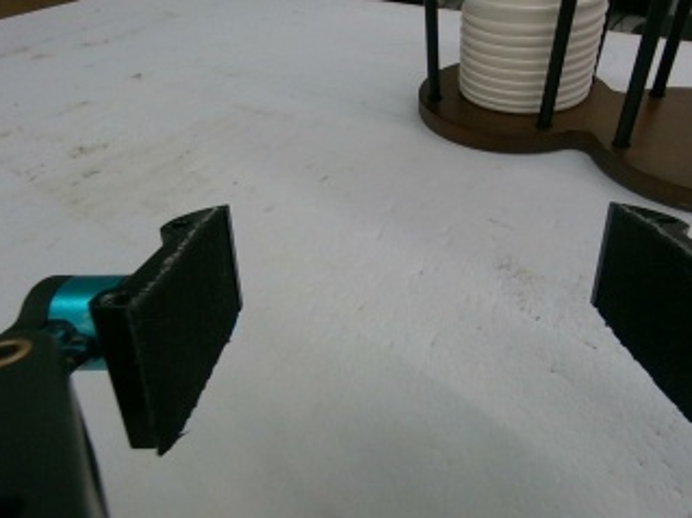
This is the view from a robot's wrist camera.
<question>Which lies at a shorter distance from the camera: the spot at pixel <120, 141> or the spot at pixel <669, 484>? Tell me briefly.</question>
<answer>The closer one is the spot at pixel <669, 484>.</answer>
<question>does the spot at pixel <198, 100> sit closer to the lens than the spot at pixel <578, 33> does</question>
<answer>No.</answer>
<question>So how far away from us is the spot at pixel <194, 352> in this picture? I need it in inches. Tell me briefly.</question>
<answer>3.5 inches, roughly.</answer>
